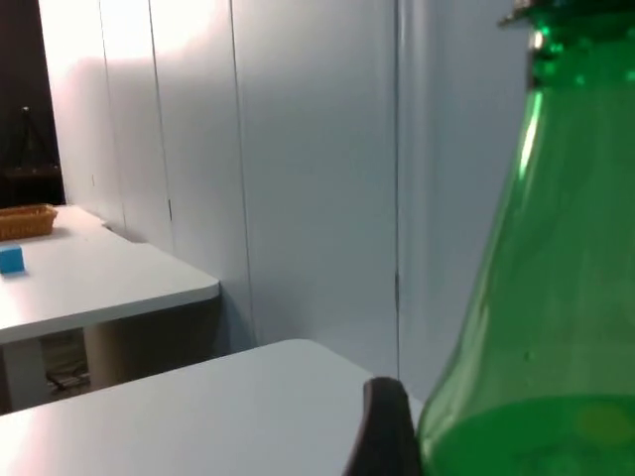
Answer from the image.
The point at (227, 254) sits 43.4 inches from the camera.
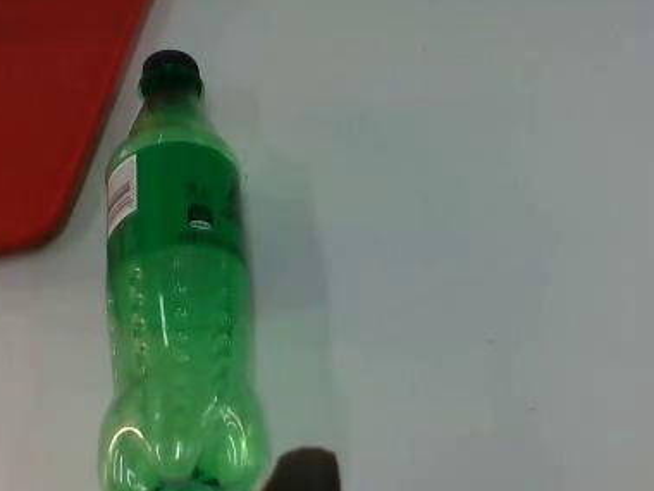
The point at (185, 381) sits 15.6 inches from the camera.
